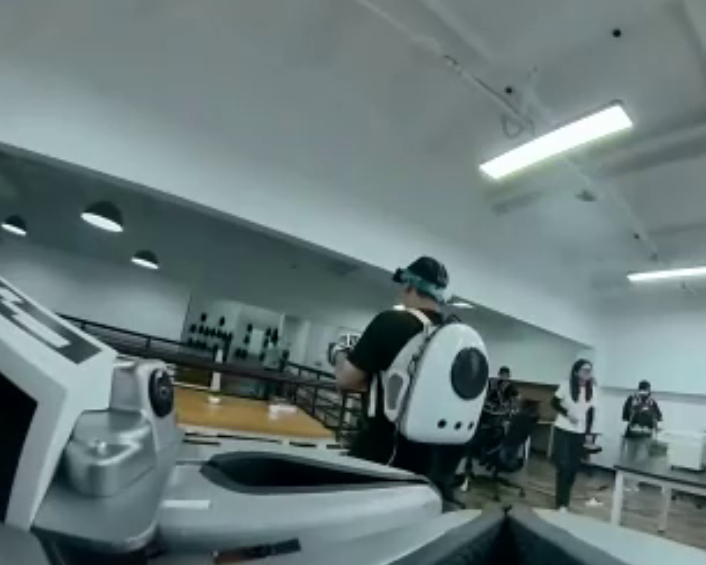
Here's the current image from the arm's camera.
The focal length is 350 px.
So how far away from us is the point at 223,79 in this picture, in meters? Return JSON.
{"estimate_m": 3.11}
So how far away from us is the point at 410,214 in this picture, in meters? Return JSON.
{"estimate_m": 3.64}
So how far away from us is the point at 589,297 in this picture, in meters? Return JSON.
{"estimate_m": 4.67}
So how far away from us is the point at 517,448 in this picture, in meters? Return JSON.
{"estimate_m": 3.06}
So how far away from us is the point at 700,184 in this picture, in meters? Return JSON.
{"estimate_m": 2.24}
